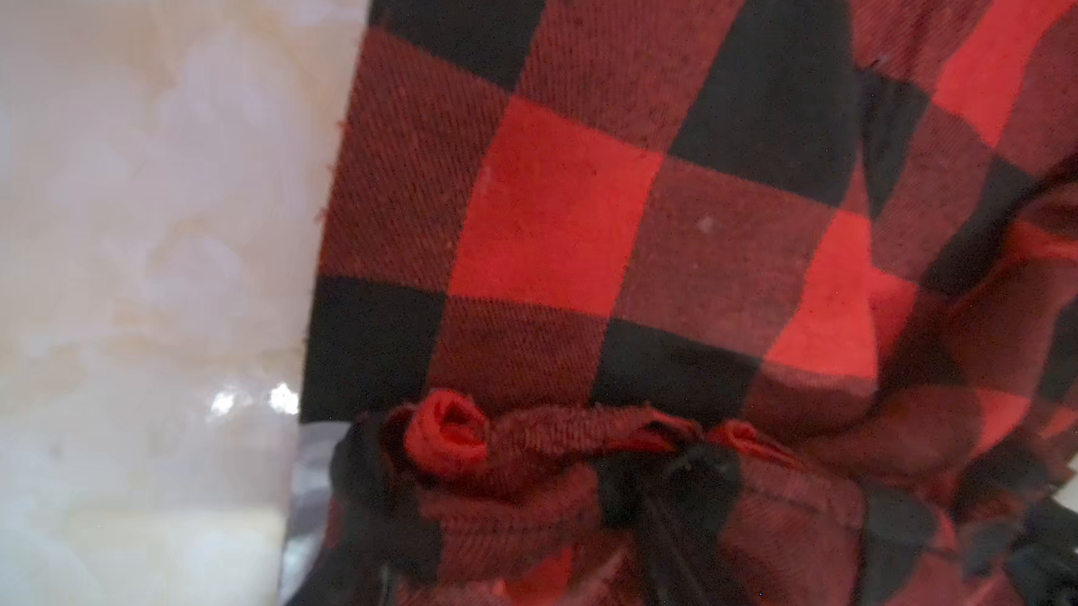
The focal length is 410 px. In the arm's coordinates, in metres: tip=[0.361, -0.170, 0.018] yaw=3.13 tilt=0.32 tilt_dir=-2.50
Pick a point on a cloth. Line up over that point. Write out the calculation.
Cloth: at (723, 173)
Going straight down, the gripper lands at: (516, 506)
Offset right in the picture ≈ 0.044 m
Offset up in the picture ≈ 0.070 m
Picture right, in the arm's axes = (cos(yaw), sin(yaw)) = (cos(3.13), sin(3.13)) = (-1.000, 0.012)
Picture up, in the arm's axes = (-sin(yaw), cos(yaw)) = (-0.012, -1.000)
Move = offset right × picture right + offset up × picture up = 0.044 × (-1.000, 0.012) + 0.070 × (-0.012, -1.000) = (-0.045, -0.069) m
Target = tip + move = (0.361, -0.170) + (-0.045, -0.069) = (0.316, -0.239) m
Distance to move = √((-0.045)² + (-0.069)²) = 0.082 m
Lined up already (within 0.02 m)? 0.082 ≥ 0.02, so no
